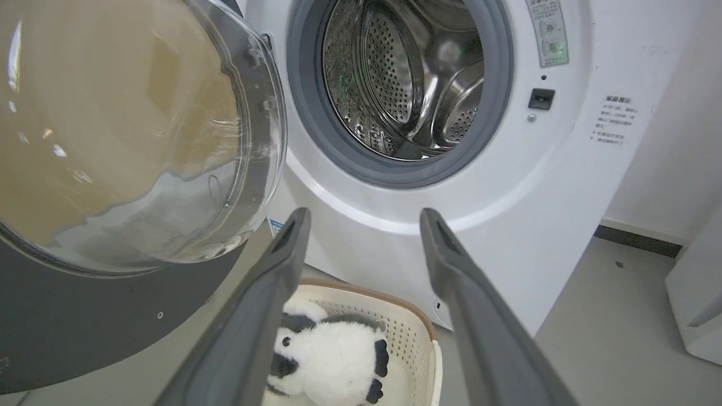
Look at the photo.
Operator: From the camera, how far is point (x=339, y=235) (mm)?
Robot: I'd estimate 575 millimetres.
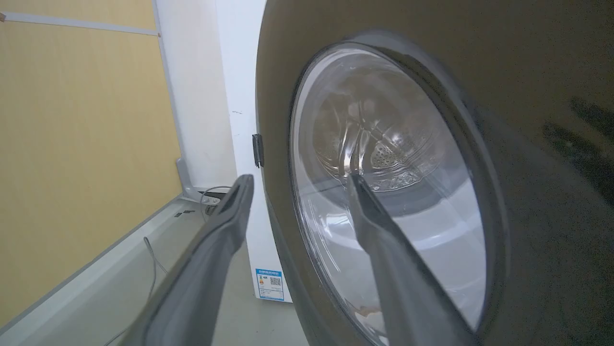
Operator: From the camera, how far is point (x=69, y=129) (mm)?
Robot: I'd estimate 625 millimetres.
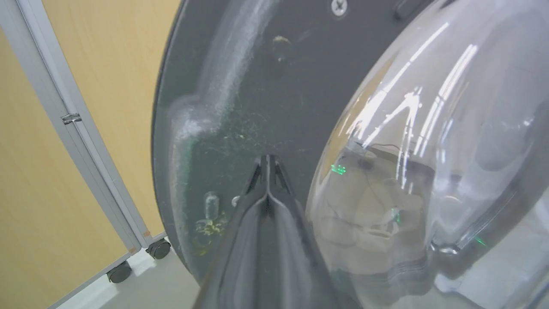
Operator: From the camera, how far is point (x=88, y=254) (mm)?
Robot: I'd estimate 570 millimetres.
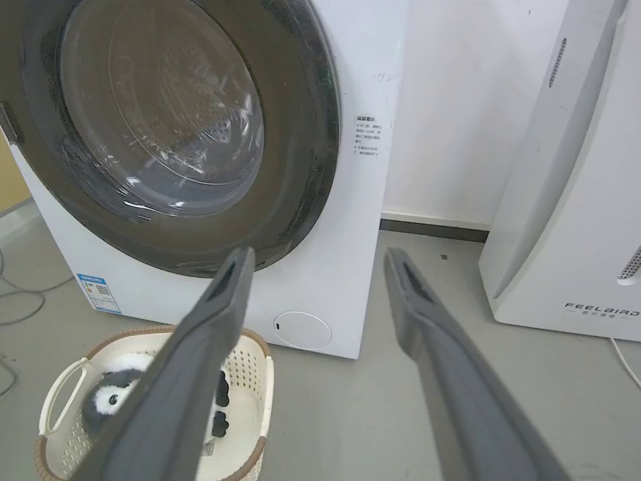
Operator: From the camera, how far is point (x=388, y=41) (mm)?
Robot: I'd estimate 331 millimetres.
